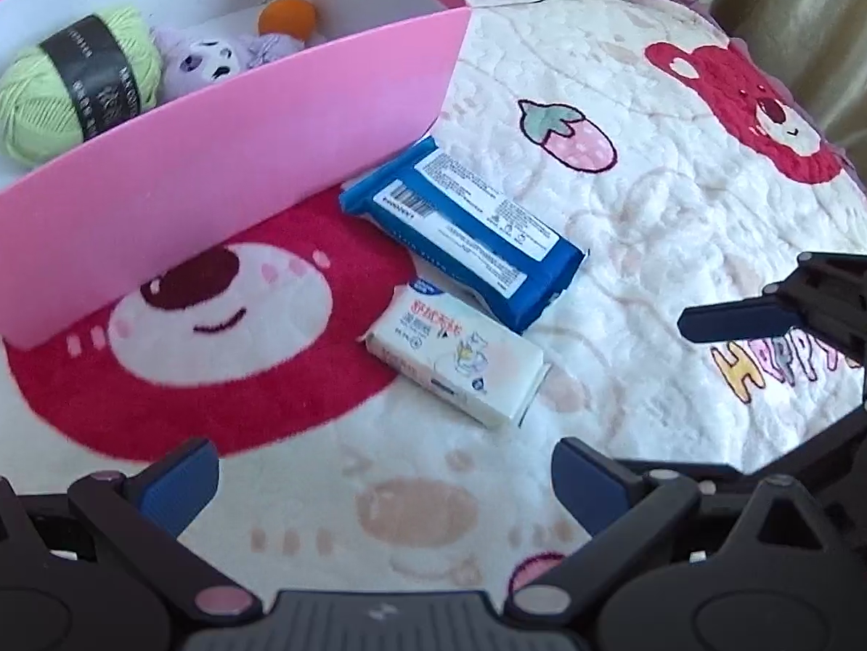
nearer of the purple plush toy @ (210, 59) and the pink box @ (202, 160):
The pink box.
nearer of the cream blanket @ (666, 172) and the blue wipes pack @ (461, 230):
The blue wipes pack.
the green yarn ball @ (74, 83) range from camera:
252 mm.
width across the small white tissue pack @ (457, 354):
47 mm.
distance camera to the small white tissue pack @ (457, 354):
252 mm.
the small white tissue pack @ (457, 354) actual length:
82 mm.
